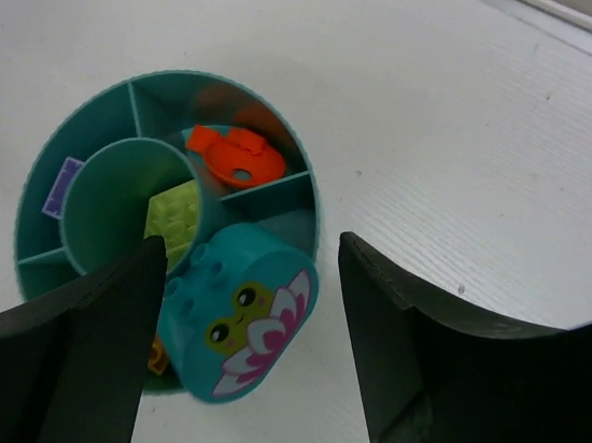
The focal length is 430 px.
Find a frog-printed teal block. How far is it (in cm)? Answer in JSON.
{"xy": [238, 326], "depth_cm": 14.8}
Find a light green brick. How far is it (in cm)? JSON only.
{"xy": [174, 224], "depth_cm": 20.7}
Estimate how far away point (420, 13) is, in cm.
29.4
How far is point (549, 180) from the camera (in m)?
0.255
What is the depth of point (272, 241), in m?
0.156
